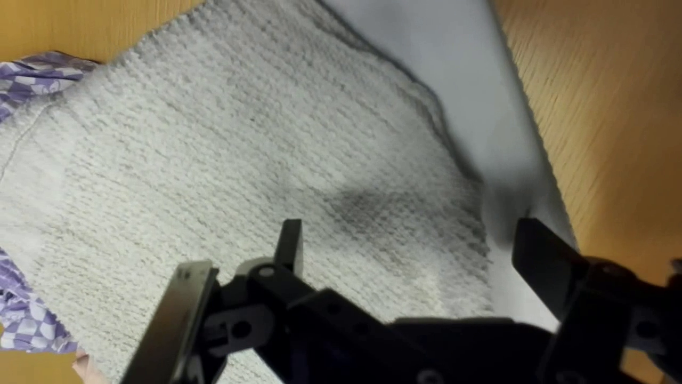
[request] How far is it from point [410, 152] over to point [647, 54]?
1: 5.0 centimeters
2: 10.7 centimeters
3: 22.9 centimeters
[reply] 3: 22.9 centimeters
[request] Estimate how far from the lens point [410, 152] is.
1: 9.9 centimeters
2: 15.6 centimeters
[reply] 2: 15.6 centimeters
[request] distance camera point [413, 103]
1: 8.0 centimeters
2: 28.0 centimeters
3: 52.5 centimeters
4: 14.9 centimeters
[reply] 4: 14.9 centimeters
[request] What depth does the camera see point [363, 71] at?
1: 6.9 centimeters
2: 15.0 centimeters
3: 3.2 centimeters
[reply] 2: 15.0 centimeters
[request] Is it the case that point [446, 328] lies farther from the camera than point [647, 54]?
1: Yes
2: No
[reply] 2: No
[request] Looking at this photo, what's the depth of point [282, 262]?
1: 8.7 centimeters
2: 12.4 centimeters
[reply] 2: 12.4 centimeters
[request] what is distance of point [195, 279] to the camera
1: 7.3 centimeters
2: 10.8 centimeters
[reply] 2: 10.8 centimeters
